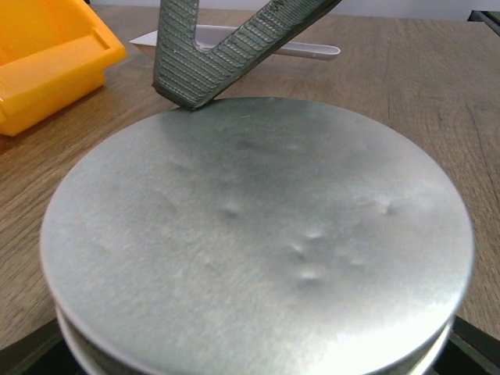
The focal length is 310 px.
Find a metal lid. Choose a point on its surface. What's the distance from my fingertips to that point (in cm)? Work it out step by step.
Where the fingertips would meet: pixel (255, 301), depth ≈ 9.5 cm
Metal lid: pixel (238, 236), depth ≈ 5.6 cm
Ahead = object depth - fingertip depth = 5.6 - 9.5 = -3.9 cm
Right of the fingertips ≈ -0.3 cm
Down from the fingertips ≈ -2.6 cm
Straight-line distance = √(ahead² + right² + down²) = √((-3.9)² + (-0.3)² + (-2.6)²) = 4.7 cm
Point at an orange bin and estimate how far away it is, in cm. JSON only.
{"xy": [58, 47], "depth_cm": 22.1}
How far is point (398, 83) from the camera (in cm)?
27.0
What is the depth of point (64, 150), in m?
0.197
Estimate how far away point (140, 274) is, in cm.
5.0
